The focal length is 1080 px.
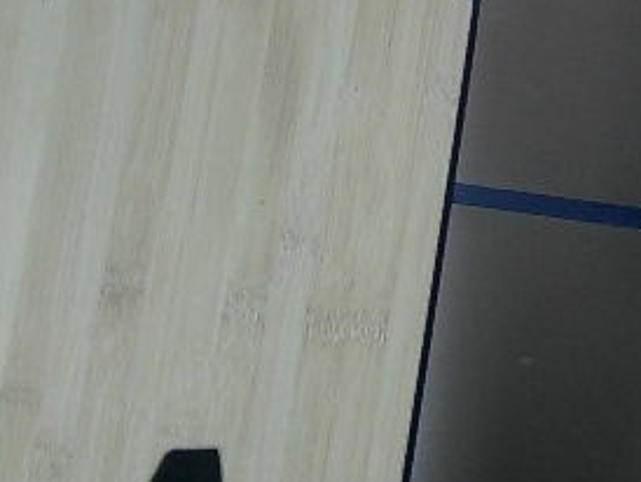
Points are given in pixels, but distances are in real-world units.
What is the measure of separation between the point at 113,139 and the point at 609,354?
255 millimetres

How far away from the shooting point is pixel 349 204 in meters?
0.512

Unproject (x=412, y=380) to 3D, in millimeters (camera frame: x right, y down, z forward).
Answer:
(44, 65, 515)

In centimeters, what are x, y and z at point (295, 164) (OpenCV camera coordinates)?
(-1.1, -3.6, 51.3)

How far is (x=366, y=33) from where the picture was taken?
50.4cm

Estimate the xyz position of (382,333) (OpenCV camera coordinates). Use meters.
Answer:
(0.029, 0.043, 0.515)

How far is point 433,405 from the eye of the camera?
520 millimetres

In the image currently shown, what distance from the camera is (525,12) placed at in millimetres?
499

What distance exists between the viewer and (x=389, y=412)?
0.517 metres

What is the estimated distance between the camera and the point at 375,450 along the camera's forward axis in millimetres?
520

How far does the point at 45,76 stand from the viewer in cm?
52.3

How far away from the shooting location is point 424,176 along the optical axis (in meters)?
0.507

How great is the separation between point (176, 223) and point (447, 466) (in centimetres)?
17.2

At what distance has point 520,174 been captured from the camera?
50.6 cm

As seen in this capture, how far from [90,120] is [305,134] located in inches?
4.00

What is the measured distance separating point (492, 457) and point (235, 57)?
22.4 centimetres

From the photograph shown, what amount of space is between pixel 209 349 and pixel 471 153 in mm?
153

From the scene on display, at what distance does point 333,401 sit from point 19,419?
14.7cm
